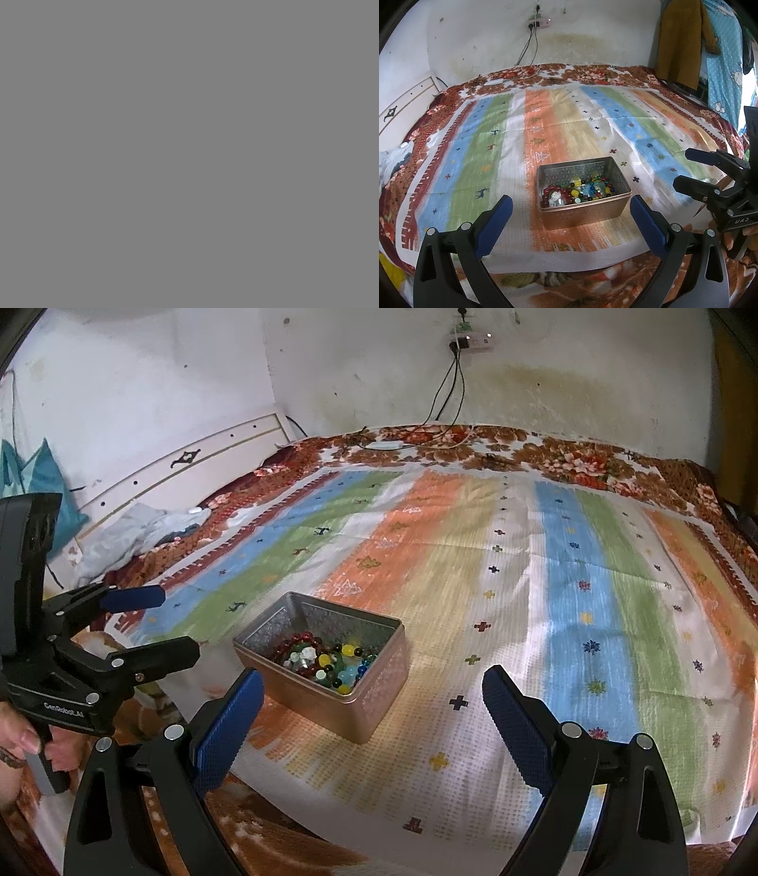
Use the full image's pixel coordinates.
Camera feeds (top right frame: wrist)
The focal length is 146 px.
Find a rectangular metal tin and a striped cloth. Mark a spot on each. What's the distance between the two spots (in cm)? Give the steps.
Rectangular metal tin: at (587, 214), depth ≈ 20.9 cm
Striped cloth: at (568, 133), depth ≈ 44.3 cm
Gap in the image plane ≈ 16.4 cm
Depth gap = 44.3 − 20.9 = 23.4 cm
Distance = √(gap in the image plane² + depth gap²) = √(16.4² + 23.4²) = 28.6 cm
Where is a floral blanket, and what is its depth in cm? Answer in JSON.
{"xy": [592, 76], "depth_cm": 94.3}
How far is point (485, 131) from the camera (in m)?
0.436
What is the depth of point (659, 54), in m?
0.850
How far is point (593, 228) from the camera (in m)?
0.226
